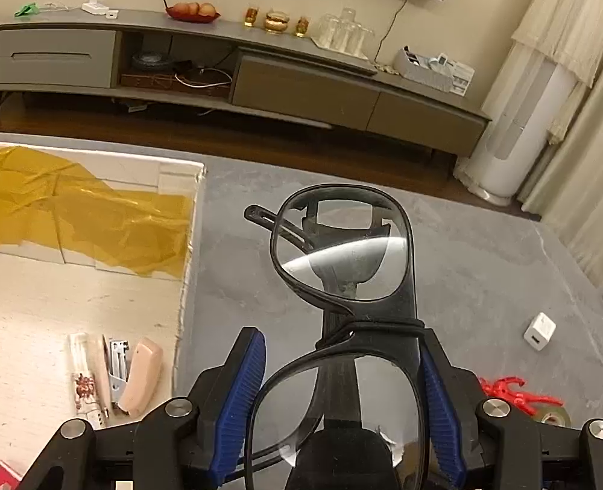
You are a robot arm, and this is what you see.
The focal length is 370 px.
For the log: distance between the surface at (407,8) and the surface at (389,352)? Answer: approximately 1.86 m
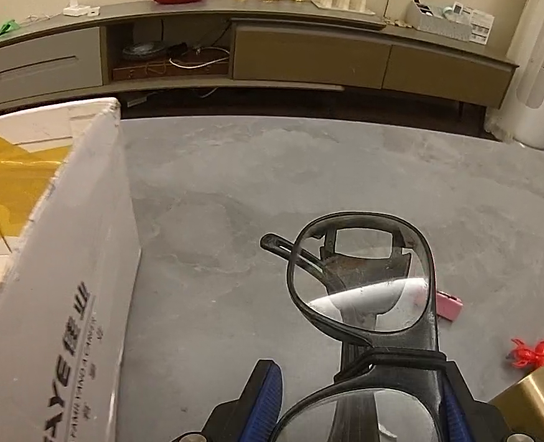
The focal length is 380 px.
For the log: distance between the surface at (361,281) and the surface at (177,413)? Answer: approximately 0.14 m
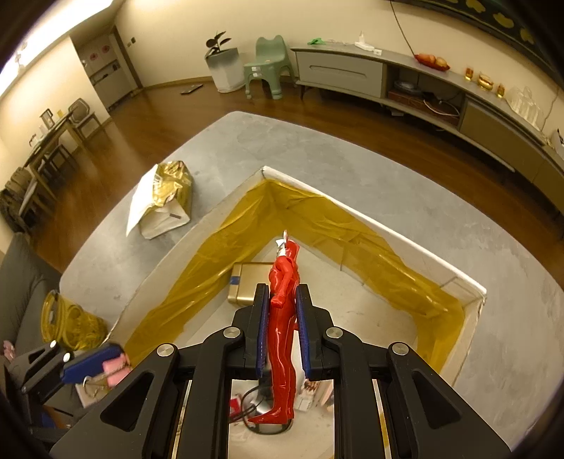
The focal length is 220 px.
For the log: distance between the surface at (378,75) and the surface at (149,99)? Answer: approximately 3.50 m
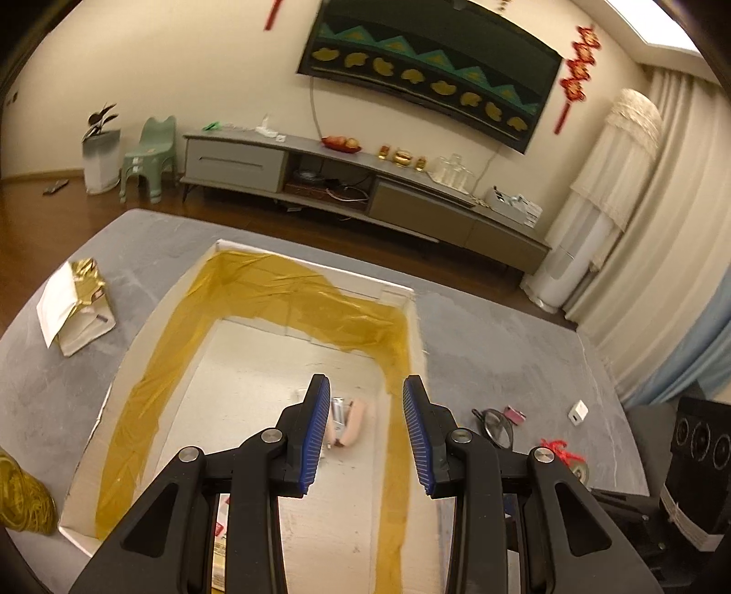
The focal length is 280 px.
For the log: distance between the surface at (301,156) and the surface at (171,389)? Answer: approximately 1.65 m
